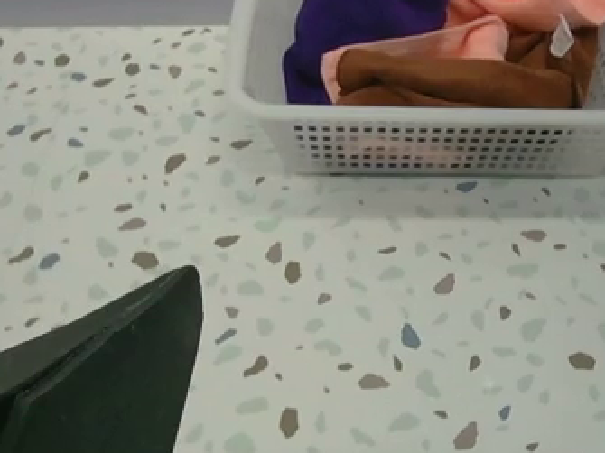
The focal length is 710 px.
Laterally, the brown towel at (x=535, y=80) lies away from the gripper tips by 0.09 metres to the right.
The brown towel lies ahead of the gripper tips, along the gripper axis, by 0.33 metres.
